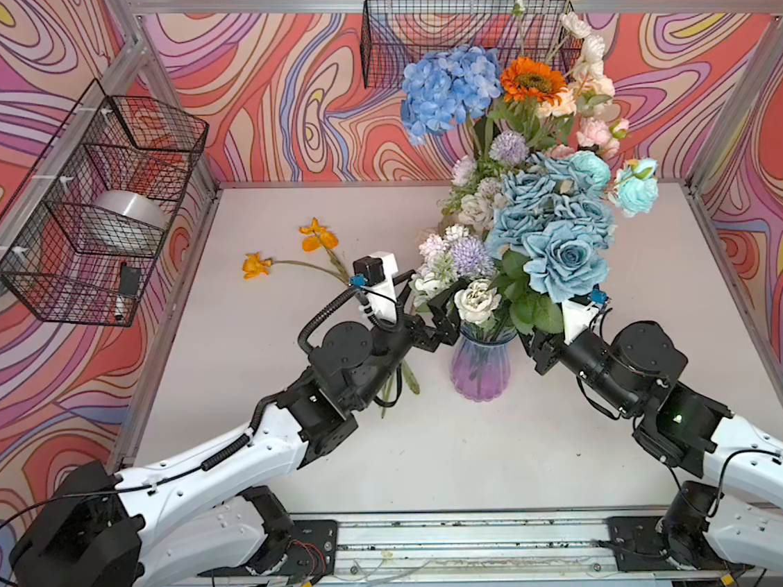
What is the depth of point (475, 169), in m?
0.86
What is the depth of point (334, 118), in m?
1.15
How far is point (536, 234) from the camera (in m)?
0.58
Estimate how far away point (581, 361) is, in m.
0.63
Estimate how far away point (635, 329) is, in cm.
56.4
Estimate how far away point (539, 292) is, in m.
0.56
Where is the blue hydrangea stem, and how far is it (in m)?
(438, 93), 0.726 m
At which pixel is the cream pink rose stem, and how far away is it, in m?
(595, 94), 0.850 m
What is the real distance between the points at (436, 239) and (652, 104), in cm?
71.5
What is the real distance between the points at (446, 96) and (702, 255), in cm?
74.7
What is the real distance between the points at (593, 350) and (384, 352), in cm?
25.8
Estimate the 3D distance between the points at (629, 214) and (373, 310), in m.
0.39
